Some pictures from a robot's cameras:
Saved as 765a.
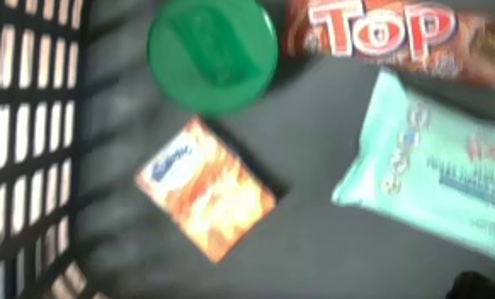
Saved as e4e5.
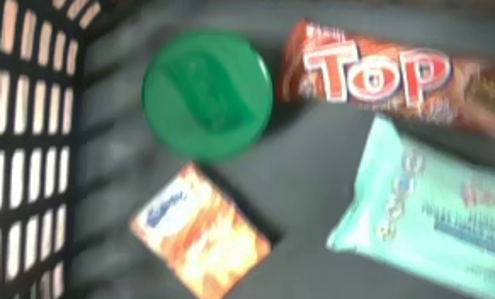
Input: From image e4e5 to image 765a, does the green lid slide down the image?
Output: no
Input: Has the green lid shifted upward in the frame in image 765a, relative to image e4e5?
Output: yes
